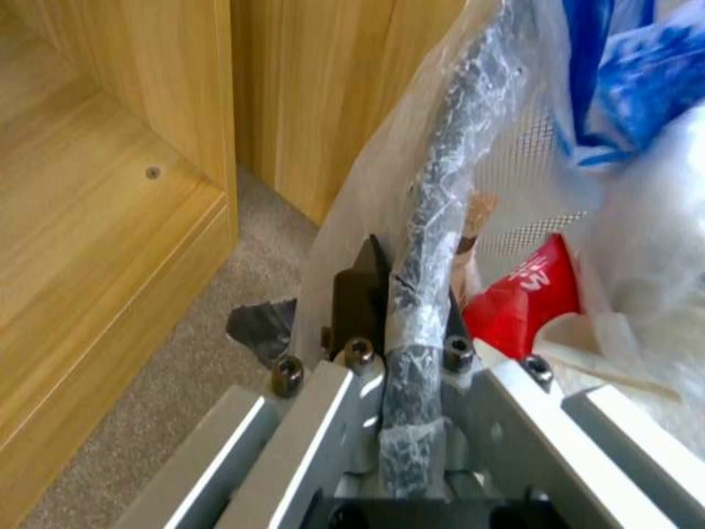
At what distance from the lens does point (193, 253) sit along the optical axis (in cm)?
37.8

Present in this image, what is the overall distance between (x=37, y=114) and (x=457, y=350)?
47.2 cm

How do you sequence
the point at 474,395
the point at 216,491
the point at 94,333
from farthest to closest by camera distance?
the point at 94,333, the point at 474,395, the point at 216,491

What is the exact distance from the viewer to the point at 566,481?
0.066 m

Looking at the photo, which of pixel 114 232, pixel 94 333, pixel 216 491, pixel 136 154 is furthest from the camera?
pixel 136 154

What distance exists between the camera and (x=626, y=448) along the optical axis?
0.238 ft

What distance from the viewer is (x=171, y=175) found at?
38.0 cm

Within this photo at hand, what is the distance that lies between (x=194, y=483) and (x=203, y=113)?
0.338 m

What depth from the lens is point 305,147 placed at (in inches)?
17.66

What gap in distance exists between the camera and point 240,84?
0.449 metres

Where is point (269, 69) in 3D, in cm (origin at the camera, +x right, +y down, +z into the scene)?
(-9.4, -17.2, 41.4)

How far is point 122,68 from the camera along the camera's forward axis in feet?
1.221

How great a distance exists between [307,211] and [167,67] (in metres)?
0.215

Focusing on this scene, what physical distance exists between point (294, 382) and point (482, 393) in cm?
4.8

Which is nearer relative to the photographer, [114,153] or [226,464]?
[226,464]

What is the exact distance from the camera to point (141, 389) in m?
0.369

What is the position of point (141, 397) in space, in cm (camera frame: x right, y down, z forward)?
(-21.5, 10.0, 36.5)

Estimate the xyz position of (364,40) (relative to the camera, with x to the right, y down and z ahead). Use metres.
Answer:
(0.013, -0.165, 0.345)

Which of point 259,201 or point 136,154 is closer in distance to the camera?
point 136,154

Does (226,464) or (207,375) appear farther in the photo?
(207,375)

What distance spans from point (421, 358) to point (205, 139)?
0.334m

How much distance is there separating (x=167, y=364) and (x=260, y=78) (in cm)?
26.7

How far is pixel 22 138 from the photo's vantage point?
1.177 ft
